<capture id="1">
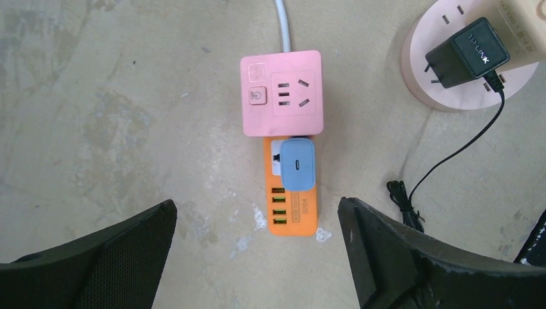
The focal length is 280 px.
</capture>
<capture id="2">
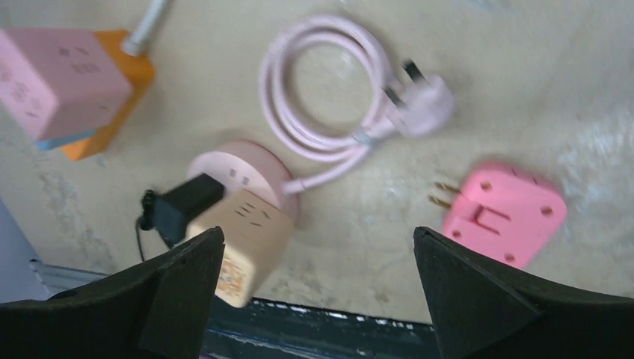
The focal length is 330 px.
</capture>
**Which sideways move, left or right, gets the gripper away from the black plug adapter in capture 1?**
Left.

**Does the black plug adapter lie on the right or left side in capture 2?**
Left.

